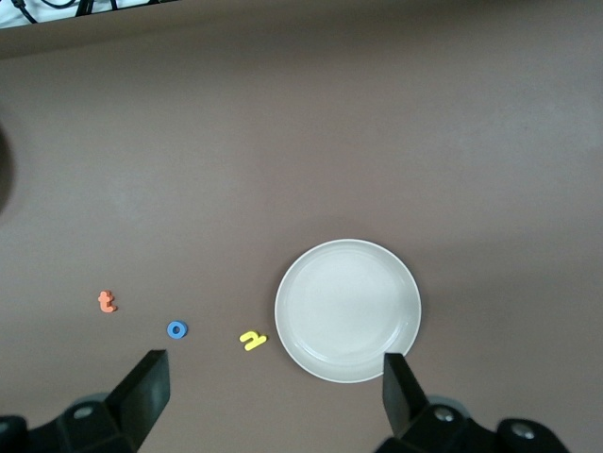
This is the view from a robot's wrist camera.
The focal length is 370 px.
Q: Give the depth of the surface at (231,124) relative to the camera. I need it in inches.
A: Roughly 19.9 inches
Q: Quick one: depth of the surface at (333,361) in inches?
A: Roughly 20.2 inches
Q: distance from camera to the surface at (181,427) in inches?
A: Roughly 20.8 inches
